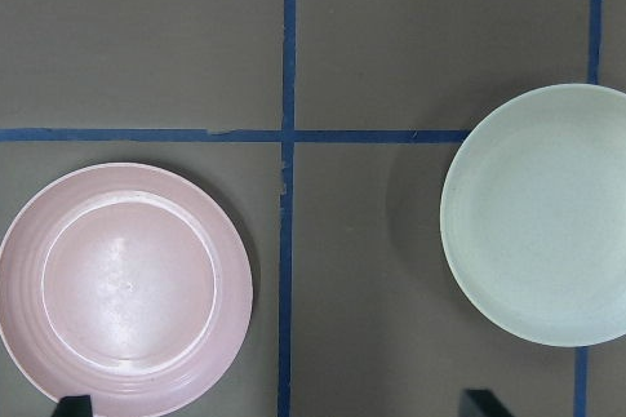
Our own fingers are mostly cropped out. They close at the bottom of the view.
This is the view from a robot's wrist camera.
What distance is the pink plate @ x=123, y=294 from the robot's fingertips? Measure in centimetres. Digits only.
34.4
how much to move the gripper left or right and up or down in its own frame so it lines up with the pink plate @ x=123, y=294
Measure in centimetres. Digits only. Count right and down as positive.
-9.8, 6.5
